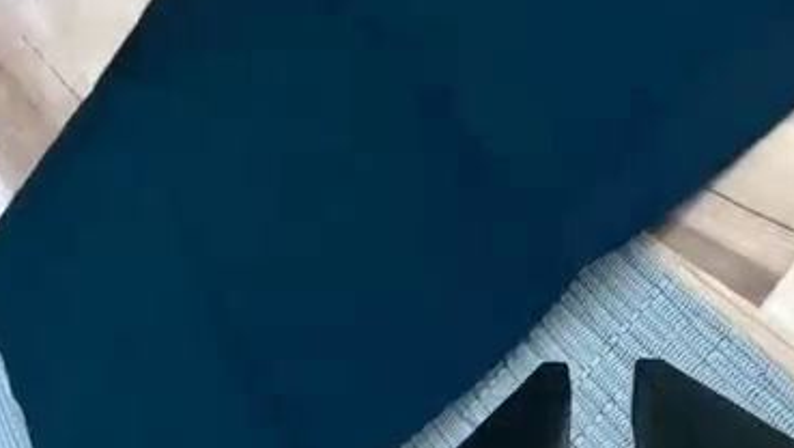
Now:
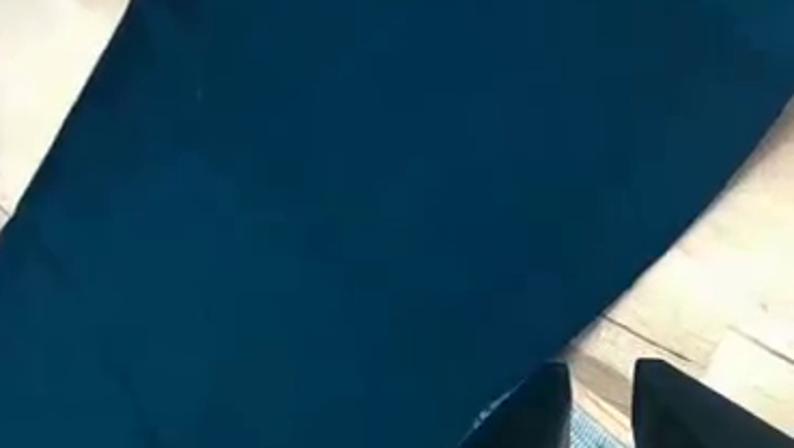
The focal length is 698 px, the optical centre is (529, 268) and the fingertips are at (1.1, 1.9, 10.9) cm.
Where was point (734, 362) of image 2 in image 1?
out of view
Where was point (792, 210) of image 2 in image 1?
out of view
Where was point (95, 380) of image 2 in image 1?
[166, 252]
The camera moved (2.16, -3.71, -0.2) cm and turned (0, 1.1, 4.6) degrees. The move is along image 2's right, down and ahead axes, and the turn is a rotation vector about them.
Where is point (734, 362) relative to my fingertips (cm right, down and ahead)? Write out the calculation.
Same point in image 1: out of view, so can't triangulate
Estimated depth ≈ 17.0 cm
Right of the camera = (x - centre x) · depth / focal length = (734 - 529) · 17.0 / 698 = 5.0 cm
Down from the camera = (y - centre y) · depth / focal length = (362 - 268) · 17.0 / 698 = 2.3 cm
Offset = (right, down, depth) - fingertips = (5.0, 2.3, 17.0) - (1.1, 1.9, 10.9) = (3.9, 0.4, 6.1) cm
Would the fingertips close on that exact spot? no
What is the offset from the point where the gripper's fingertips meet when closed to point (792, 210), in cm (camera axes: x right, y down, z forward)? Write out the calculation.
Same point in image 1: out of view, so can't triangulate
Estimated depth ≈ 16.9 cm
Right of the camera = (x - centre x) · depth / focal length = (792 - 529) · 16.9 / 698 = 6.4 cm
Down from the camera = (y - centre y) · depth / focal length = (210 - 268) · 16.9 / 698 = -1.4 cm
Offset = (right, down, depth) - fingertips = (6.4, -1.4, 16.9) - (1.1, 1.9, 10.9) = (5.3, -3.3, 6.0) cm
Would the fingertips close on that exact spot? no
